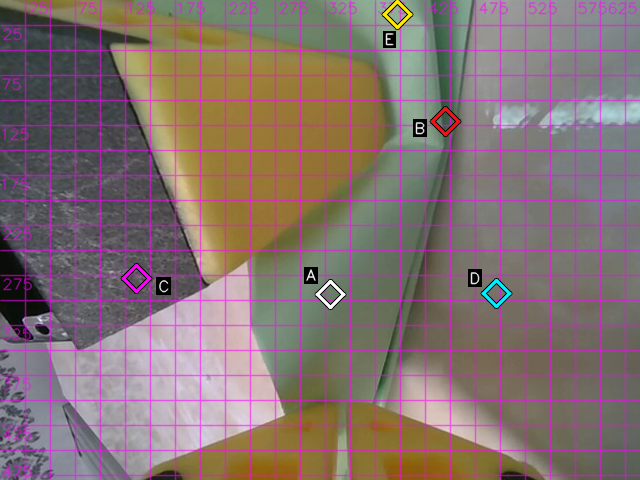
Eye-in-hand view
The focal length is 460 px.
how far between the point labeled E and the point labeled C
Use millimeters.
The estimated distance from the point labeled C to the point labeled E is 55 millimeters.

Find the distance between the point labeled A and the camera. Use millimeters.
The distance between the lens and the point labeled A is 87 millimeters.

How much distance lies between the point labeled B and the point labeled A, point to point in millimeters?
A string stretched from the point labeled B to the point labeled A would measure 38 millimeters.

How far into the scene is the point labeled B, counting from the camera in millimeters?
The depth of the point labeled B is 79 millimeters.

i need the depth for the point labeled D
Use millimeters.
The camera sees the point labeled D at a depth of 81 millimeters.

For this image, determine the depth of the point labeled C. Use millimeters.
In this image, the depth of the point labeled C is roughly 64 millimeters.

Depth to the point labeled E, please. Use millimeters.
Measured from the camera, the point labeled E is 70 millimeters away.

